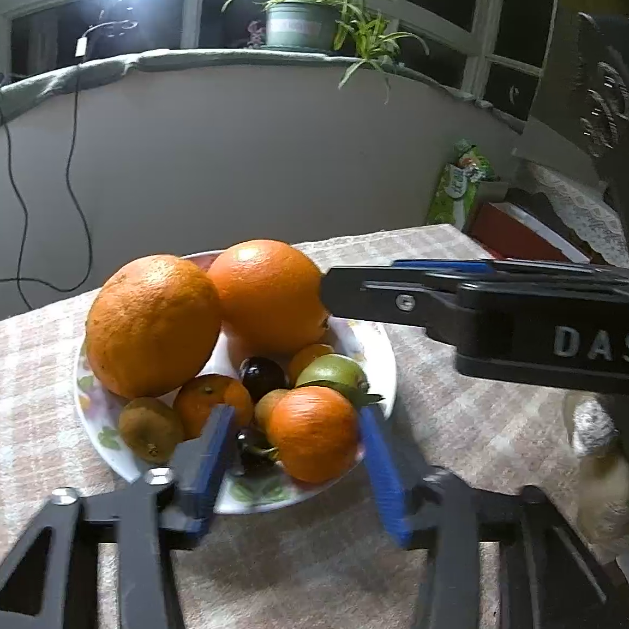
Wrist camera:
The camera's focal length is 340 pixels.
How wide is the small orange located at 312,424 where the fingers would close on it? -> 3.2 cm
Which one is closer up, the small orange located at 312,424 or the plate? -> the small orange
